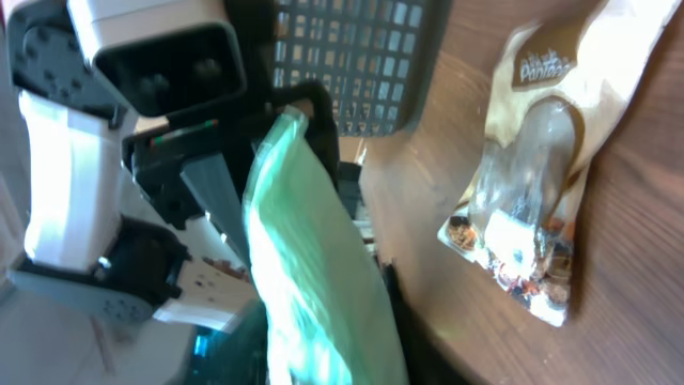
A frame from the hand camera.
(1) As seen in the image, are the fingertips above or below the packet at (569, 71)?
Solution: The fingertips appear below the packet at (569, 71) in the image.
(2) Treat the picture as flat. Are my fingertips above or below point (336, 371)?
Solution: The fingertips appear above point (336, 371) in the picture.
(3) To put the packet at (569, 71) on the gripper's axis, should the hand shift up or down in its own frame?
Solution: Shift up.
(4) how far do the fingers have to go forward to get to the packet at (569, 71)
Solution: I'd say 17.6 cm.
